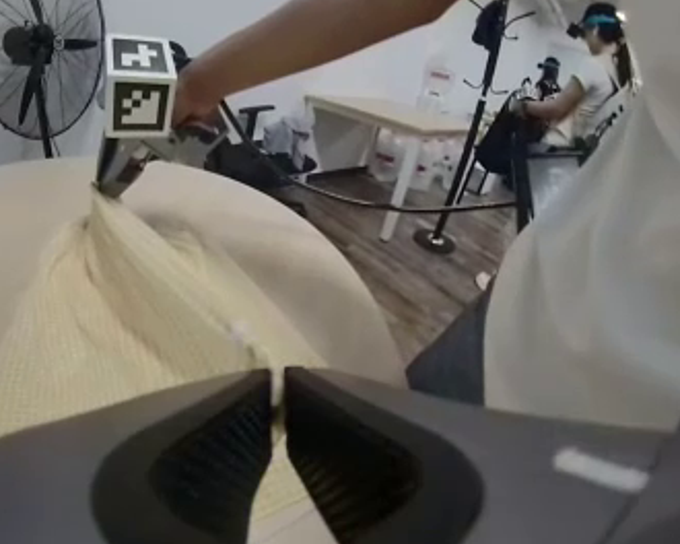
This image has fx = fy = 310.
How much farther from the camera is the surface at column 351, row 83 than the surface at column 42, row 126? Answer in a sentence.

The camera's distance to the surface at column 351, row 83 is greater than its distance to the surface at column 42, row 126 by 1.47 metres.

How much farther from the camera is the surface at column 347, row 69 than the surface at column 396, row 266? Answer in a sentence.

The camera's distance to the surface at column 347, row 69 is greater than its distance to the surface at column 396, row 266 by 0.29 metres.

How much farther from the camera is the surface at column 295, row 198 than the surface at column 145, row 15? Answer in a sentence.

The camera's distance to the surface at column 295, row 198 is greater than its distance to the surface at column 145, row 15 by 1.26 metres.

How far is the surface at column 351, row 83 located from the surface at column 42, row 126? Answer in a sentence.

From the surface at column 351, row 83 to the surface at column 42, row 126 it is 2.21 metres.

